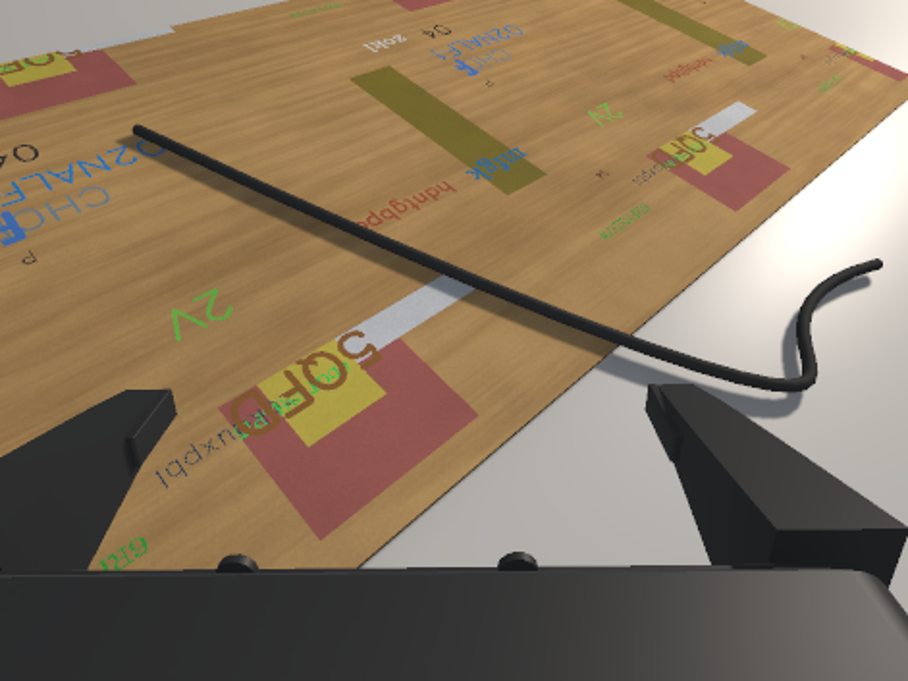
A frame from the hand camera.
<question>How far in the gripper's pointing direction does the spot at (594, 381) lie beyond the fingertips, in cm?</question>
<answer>Roughly 4.8 cm ahead of the tips.</answer>
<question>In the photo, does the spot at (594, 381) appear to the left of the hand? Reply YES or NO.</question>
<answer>NO</answer>
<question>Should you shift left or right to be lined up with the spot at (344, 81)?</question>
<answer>For the spot at (344, 81), it's left.</answer>
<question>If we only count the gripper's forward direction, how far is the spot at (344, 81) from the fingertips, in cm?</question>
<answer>It's 18.0 cm.</answer>
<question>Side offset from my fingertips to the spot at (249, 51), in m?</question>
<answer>It comes to 0.084 m left.</answer>
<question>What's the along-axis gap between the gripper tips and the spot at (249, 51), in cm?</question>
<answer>About 19.3 cm, forward only.</answer>
